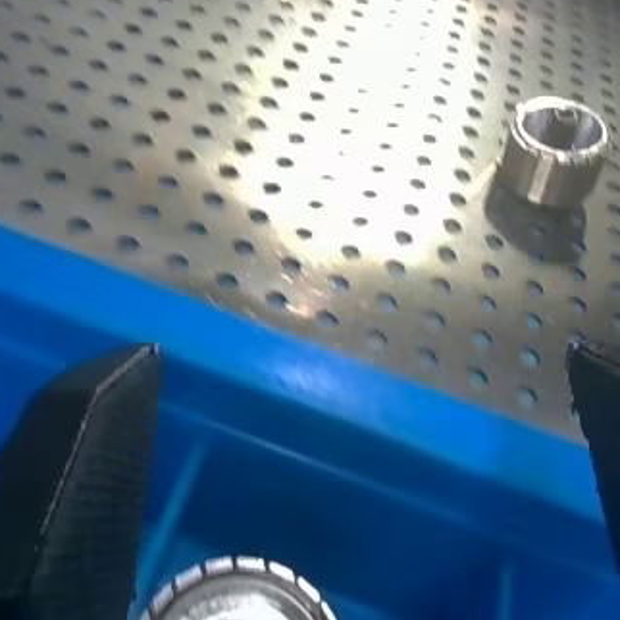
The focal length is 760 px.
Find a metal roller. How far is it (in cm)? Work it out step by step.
Location: (557, 143)
Endpoints: (507, 139), (601, 166)
Size in the image = sqrt((601 - 507)**2 + (166 - 139)**2) = 98 px
Physical size ~ 3.6 cm
Distance = focal length * physical size / size in the image = 760 * 3.6 / 98 = 27.9 cm
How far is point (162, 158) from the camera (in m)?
0.243
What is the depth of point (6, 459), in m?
0.072
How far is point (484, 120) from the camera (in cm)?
31.0
